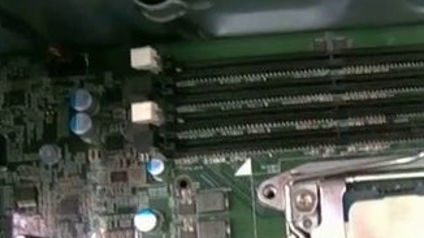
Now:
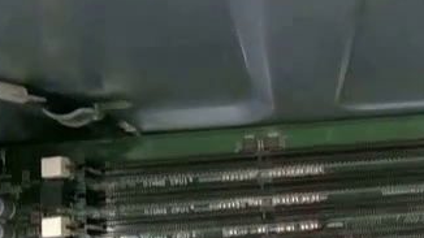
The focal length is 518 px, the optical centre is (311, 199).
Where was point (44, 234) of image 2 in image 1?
[135, 119]
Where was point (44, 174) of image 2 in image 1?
[134, 64]
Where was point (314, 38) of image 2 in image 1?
out of view
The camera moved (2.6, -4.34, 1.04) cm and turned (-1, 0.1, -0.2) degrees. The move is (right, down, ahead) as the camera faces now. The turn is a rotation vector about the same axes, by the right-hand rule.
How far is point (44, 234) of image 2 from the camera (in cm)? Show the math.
In image 1: (135, 119)
Lens distortion: small
With the camera's turn undone = (135, 119) rotated by (1, -0.1, 0.2) degrees = (134, 109)
Parallax in y = 109 - 234 = -125 px
Pixels from centre = 109 - 199 = -90 px
Depth = (focal length * move down - pixels from centre * move ahead) / parallax = (518 * (-4.34) - (-90) * 1.04) / (-125) = (-2248.12 - (-93.6)) / (-125) = -2154.52 / (-125) = 17.2 cm
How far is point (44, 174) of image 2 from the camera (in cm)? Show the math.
In image 1: (134, 64)
Lens distortion: small
With the camera's turn undone = (134, 64) rotated by (1, -0.1, 0.2) degrees = (133, 54)
Parallax in y = 54 - 174 = -120 px
Pixels from centre = 54 - 199 = -145 px
Depth = (focal length * move down - pixels from centre * move ahead) / parallax = (518 * (-4.34) - (-145) * 1.04) / (-120) = (-2248.12 - (-150.8)) / (-120) = -2097.32 / (-120) = 17.5 cm
